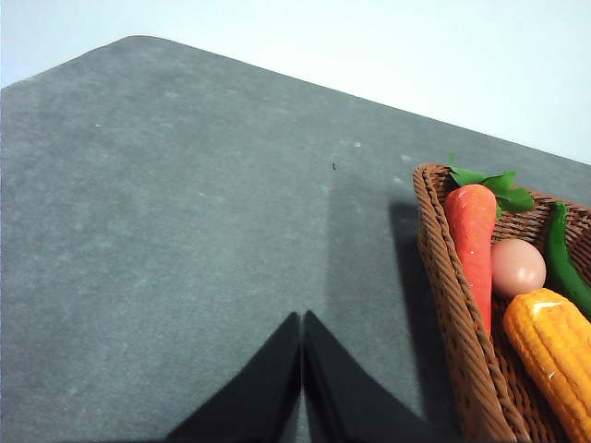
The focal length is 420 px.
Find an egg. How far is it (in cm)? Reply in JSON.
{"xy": [518, 268], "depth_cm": 31.6}
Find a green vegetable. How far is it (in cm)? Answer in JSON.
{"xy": [562, 257], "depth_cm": 36.3}
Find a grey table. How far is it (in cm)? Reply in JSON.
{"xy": [167, 231], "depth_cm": 32.1}
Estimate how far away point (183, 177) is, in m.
0.385
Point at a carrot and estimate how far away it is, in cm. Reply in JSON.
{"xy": [474, 234], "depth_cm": 32.4}
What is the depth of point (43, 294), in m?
0.248
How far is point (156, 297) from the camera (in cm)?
26.7
